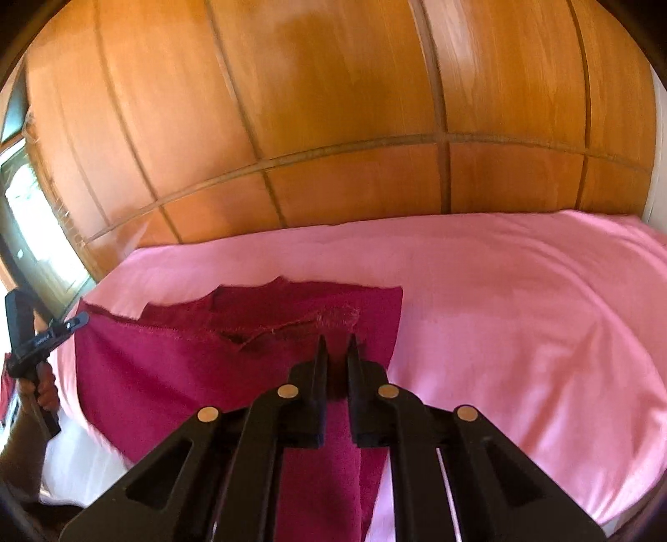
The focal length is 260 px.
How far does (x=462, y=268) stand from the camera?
34.0 cm

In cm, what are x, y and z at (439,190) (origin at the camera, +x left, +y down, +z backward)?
(-22.5, -18.8, -48.7)

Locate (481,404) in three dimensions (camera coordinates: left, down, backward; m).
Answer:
(-0.140, 0.118, -0.191)

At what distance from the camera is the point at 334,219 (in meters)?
0.582

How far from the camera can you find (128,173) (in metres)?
0.548

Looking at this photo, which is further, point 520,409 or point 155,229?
point 155,229

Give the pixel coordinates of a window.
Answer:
(33, 217)

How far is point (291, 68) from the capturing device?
35.6 cm

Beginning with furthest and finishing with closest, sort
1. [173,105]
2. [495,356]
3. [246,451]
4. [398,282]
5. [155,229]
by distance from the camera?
[155,229] > [173,105] > [398,282] > [495,356] > [246,451]

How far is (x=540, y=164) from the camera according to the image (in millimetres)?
376

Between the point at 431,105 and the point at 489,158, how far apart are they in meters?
0.161

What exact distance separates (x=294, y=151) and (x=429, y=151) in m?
0.273

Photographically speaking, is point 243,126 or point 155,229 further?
point 155,229

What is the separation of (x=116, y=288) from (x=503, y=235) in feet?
3.266

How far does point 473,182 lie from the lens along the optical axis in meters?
0.454

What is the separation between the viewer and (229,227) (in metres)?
0.647

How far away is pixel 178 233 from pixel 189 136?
32.8cm

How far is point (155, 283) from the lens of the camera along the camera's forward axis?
52.7cm

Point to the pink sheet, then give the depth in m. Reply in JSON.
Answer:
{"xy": [521, 313], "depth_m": 0.247}
